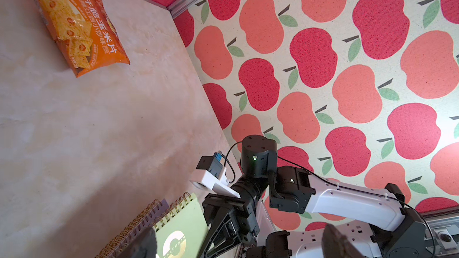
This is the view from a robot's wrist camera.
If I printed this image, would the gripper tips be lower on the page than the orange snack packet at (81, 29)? Yes
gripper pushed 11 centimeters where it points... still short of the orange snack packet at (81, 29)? Yes
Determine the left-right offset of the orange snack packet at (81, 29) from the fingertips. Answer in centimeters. Left 23.9 centimeters
